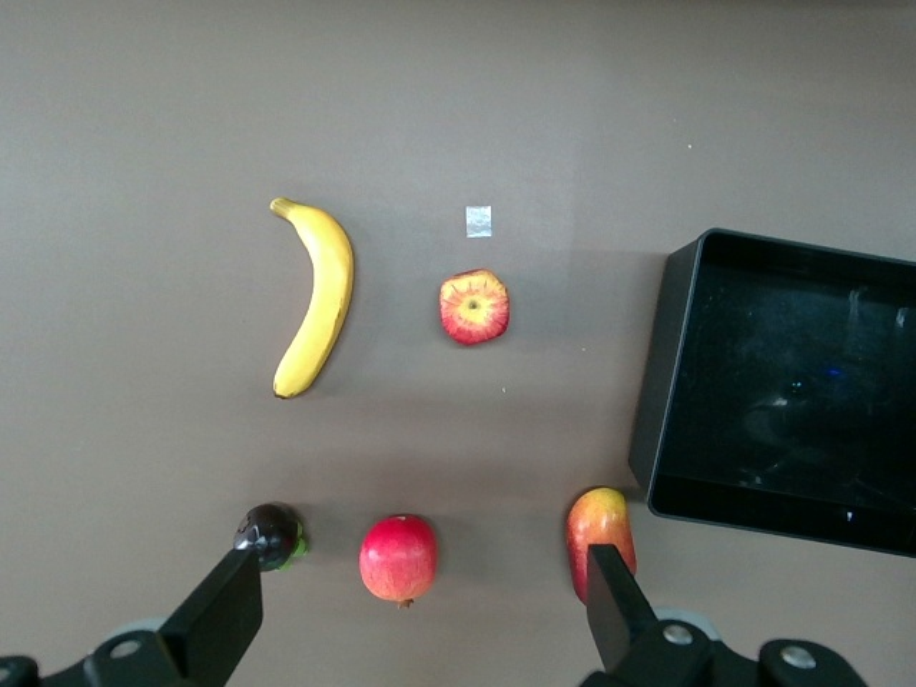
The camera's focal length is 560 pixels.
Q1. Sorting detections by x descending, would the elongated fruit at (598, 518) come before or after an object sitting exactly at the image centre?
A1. before

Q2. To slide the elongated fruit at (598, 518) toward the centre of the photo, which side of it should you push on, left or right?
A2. right

